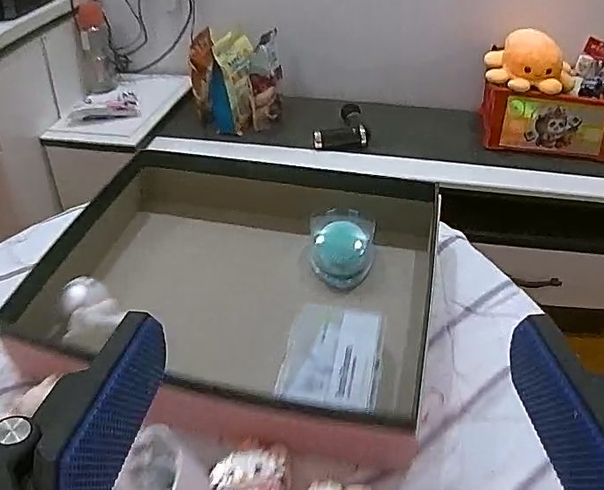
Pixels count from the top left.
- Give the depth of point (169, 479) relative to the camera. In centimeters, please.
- 26.8 cm
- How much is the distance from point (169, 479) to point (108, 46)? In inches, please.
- 54.9 in
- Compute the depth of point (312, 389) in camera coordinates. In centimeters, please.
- 31.3 cm
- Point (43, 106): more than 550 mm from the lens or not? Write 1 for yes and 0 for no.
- 1
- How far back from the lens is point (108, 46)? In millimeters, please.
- 1389 mm
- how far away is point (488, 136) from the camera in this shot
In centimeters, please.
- 119.9 cm
